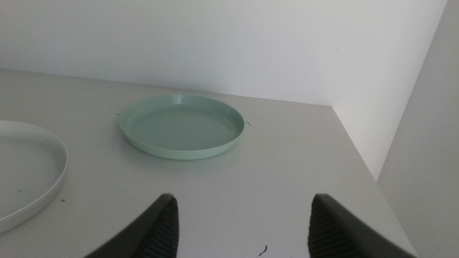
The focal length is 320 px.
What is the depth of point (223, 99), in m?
0.625
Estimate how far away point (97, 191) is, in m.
0.354
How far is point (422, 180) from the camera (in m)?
0.571
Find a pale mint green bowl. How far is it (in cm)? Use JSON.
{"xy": [179, 126], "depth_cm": 49.9}
